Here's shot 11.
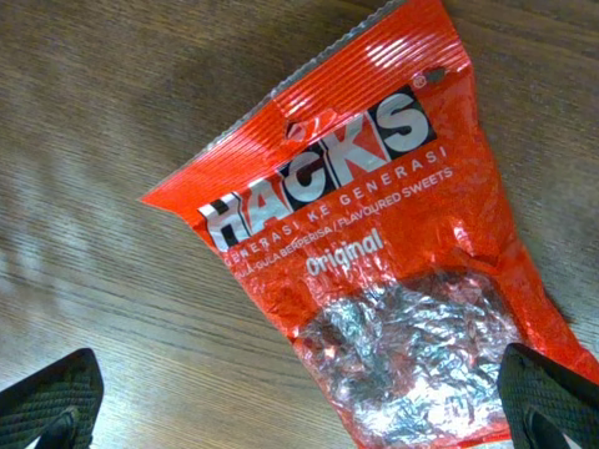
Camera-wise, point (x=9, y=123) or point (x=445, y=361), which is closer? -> point (x=445, y=361)
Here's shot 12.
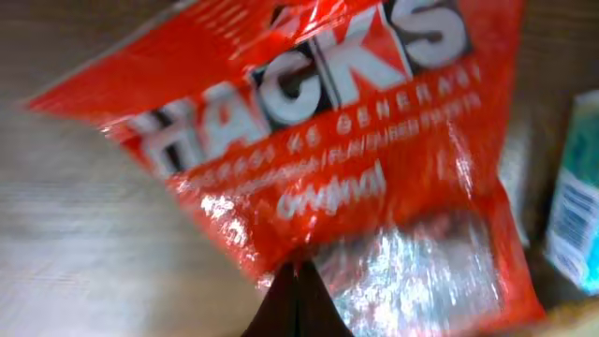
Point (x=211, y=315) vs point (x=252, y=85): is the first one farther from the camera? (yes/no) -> yes
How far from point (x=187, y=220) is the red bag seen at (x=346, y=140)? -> around 78 mm
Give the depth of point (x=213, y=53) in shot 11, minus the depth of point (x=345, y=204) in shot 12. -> 60 mm
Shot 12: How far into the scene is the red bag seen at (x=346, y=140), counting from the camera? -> around 82 mm
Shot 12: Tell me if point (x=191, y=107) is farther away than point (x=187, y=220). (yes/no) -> no
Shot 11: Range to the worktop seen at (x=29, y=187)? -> around 185 mm
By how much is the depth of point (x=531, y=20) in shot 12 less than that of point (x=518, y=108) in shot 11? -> 46 mm
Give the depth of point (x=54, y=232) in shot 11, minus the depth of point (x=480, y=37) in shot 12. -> 110 mm
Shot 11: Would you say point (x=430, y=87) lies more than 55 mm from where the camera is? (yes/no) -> yes
